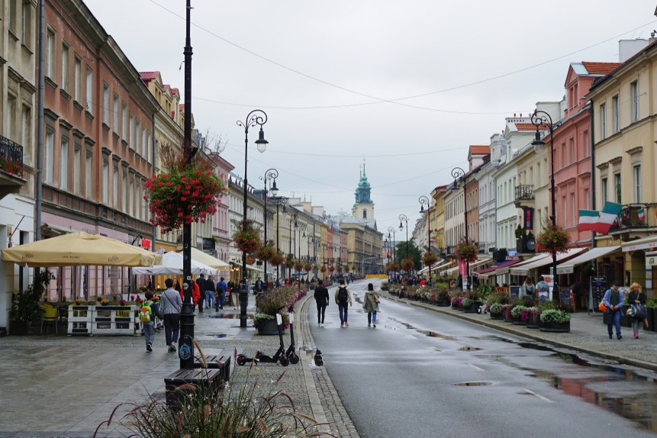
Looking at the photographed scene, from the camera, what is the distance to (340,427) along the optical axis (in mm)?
9611

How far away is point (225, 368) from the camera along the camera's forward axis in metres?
11.9

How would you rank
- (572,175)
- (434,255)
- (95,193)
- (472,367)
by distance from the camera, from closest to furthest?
1. (472,367)
2. (95,193)
3. (572,175)
4. (434,255)

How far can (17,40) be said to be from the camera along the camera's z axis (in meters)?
23.5

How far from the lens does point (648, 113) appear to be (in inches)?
1307

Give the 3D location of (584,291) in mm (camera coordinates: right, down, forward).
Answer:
(13278, 3775, 41549)

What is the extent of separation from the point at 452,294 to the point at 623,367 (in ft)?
92.9

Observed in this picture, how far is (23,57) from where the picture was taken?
2424cm

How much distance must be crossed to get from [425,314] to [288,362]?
2496 cm

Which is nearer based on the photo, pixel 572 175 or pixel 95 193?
pixel 95 193

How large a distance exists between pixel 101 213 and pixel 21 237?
11.0 metres

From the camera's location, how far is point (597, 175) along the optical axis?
133 ft

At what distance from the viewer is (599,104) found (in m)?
40.2

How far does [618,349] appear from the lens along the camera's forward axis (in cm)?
1915

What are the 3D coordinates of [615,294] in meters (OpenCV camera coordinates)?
(8.03, 2.13, 22.45)

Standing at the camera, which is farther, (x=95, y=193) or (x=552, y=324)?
(x=95, y=193)

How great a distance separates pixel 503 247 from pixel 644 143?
3168 cm

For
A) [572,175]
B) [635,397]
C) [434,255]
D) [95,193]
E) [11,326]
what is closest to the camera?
[635,397]

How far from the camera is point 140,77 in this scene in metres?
44.6

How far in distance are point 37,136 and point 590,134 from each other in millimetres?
27844

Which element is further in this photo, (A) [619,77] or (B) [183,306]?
(A) [619,77]

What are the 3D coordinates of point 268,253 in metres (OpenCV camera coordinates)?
(-4.02, 2.35, 54.48)

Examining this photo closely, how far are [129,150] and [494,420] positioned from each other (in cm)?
3463
